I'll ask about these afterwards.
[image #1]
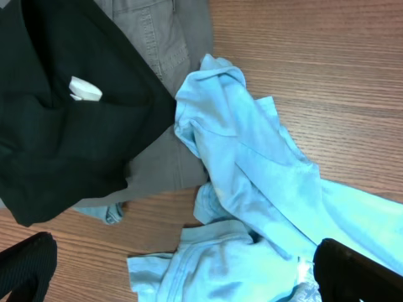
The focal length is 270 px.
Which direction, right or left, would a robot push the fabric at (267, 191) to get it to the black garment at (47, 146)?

Left.

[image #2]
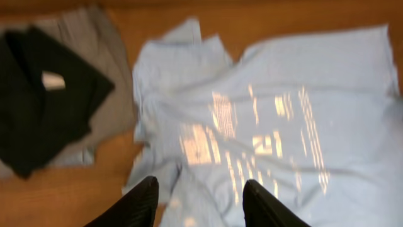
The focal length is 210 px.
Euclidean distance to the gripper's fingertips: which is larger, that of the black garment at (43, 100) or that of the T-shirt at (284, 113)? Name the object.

The T-shirt.

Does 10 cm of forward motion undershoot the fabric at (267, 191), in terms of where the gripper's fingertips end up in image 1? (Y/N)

Y.

